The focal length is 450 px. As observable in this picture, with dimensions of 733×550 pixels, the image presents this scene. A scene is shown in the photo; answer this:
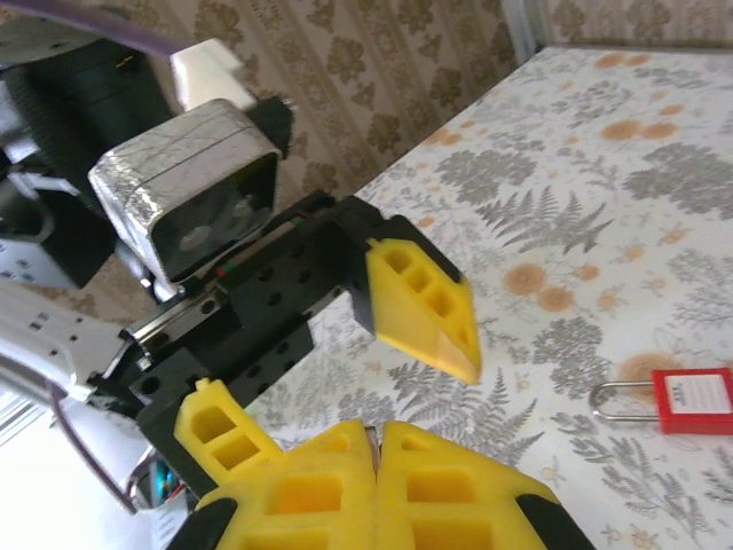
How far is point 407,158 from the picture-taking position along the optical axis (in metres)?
0.718

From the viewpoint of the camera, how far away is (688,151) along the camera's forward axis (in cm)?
45.3

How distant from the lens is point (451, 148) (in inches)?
26.58

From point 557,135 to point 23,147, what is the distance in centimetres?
56.2

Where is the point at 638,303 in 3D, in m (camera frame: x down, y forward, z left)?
(0.024, 0.369, -0.223)

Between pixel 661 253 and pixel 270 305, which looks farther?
pixel 661 253

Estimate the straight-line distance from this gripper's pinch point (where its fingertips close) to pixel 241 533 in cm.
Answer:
4.1

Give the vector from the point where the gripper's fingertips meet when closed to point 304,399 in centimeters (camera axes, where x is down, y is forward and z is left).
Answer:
(9.6, 38.0, 7.1)

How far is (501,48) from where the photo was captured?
2.655 feet

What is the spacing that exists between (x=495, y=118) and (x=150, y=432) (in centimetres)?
66.4

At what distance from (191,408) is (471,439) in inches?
10.89

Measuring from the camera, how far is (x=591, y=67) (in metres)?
0.647

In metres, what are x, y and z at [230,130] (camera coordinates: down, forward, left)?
(-0.038, 0.117, 0.036)

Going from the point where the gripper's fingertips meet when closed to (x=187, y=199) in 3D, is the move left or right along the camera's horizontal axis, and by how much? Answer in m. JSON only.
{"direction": "left", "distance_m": 0.045}

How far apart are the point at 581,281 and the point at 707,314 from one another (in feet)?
0.325

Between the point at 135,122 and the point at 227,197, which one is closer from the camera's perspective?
the point at 227,197

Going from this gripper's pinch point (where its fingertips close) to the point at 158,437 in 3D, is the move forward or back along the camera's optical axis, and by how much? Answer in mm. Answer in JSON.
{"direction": "forward", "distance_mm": 38}

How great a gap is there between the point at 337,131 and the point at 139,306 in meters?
0.438

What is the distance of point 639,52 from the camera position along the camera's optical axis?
2.013 feet

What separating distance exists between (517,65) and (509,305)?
23.86 inches

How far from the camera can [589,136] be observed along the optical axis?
1.776ft

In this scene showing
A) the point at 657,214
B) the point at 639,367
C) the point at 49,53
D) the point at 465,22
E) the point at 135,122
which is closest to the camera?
the point at 49,53

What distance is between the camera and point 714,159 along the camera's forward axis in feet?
1.410

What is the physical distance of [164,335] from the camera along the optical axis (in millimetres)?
158

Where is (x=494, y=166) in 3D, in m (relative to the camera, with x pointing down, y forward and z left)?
(-0.143, 0.592, -0.165)

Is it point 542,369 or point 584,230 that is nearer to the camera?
point 542,369

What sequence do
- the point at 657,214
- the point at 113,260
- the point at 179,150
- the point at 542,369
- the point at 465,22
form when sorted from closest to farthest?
the point at 179,150 < the point at 542,369 < the point at 657,214 < the point at 113,260 < the point at 465,22
